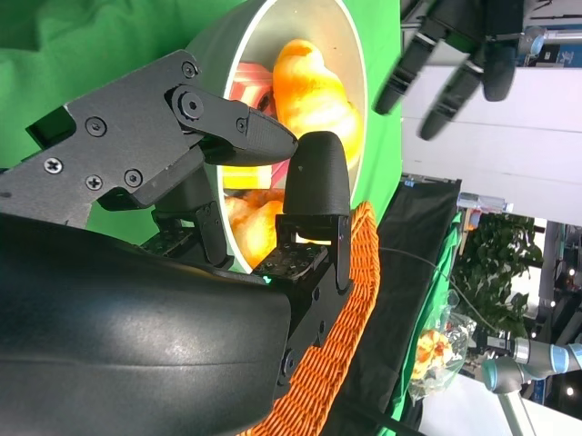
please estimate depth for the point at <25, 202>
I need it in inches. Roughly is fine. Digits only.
3

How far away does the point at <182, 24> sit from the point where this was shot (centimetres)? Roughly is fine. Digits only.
24

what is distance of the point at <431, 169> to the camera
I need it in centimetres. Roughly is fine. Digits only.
270

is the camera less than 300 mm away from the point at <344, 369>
nope

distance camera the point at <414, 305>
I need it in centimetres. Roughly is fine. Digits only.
99

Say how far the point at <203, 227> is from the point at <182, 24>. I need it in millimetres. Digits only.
163

